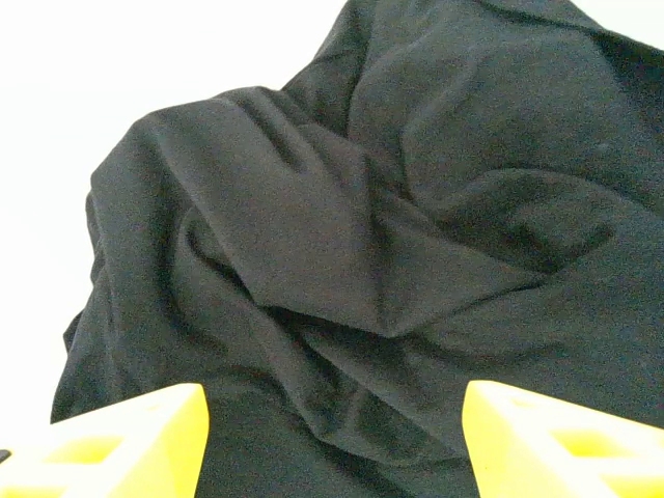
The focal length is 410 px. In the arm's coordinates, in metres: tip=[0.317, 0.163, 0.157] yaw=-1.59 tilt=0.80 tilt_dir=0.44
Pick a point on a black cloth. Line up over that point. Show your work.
Black cloth: at (394, 228)
Spot straight below the gripper: (435, 373)
Error right in the image ≈ -0.013 m
Error up in the image ≈ 0.074 m
Image right, in the arm's axes = (cos(yaw), sin(yaw)) = (cos(-1.59), sin(-1.59)) = (-0.019, -1.000)
Image up, in the arm's axes = (-sin(yaw), cos(yaw)) = (1.000, -0.019)
Move = error right × image right + error up × image up = -0.013 × (-0.019, -1.000) + 0.074 × (1.000, -0.019) = (0.074, 0.012) m
New position = tip + move = (0.317, 0.163) + (0.074, 0.012) = (0.391, 0.175) m
Length of the move = √(0.074² + 0.012²) = 0.075 m
Lined up already (within 0.02 m)? 0.075 ≥ 0.02, so no
